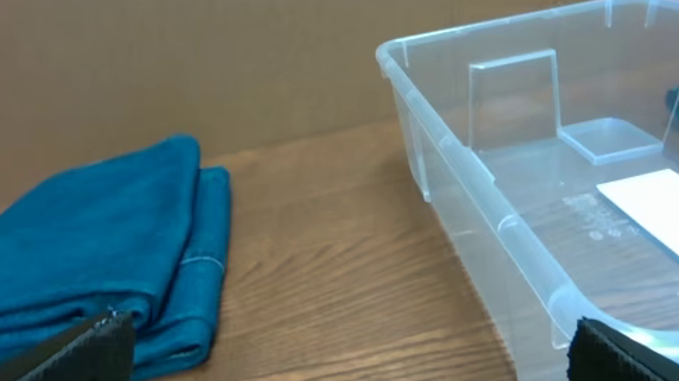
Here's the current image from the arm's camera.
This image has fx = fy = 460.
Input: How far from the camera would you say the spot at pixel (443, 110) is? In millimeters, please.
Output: The spot at pixel (443, 110) sits about 465 mm away.
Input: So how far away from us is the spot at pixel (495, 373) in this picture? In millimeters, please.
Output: Somewhere near 268 mm.
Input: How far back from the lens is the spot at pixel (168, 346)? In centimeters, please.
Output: Somewhere near 30.0 cm.
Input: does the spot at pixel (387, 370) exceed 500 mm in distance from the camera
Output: no
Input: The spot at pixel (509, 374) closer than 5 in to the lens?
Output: no
